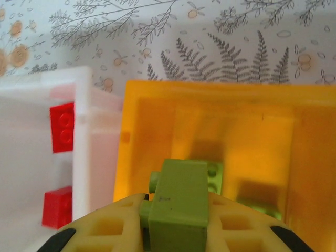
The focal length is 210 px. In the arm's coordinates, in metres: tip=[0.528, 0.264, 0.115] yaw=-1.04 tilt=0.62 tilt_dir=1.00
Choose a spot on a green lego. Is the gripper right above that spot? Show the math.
Green lego: at (178, 202)
Going straight down, the gripper lands at: (202, 177)
Error right in the image ≈ 0.010 m (as if seen from straight overhead; perspective puts the point's pixel left of the landing spot)
Error up in the image ≈ 0.007 m (as if seen from straight overhead; perspective puts the point's pixel below the landing spot)
Image right, in the arm's axes = (cos(yaw), sin(yaw)) = (cos(-1.04), sin(-1.04)) = (0.506, -0.862)
Image up, in the arm's axes = (-sin(yaw), cos(yaw)) = (0.862, 0.506)
Move = error right × image right + error up × image up = 0.010 × (0.506, -0.862) + 0.007 × (0.862, 0.506) = (0.011, -0.005) m
Target = tip + move = (0.528, 0.264) + (0.011, -0.005) = (0.539, 0.259) m
Distance to move = √(0.011² + (-0.005)²) = 0.012 m
Lined up (within 0.02 m)? 0.012 < 0.02, so yes
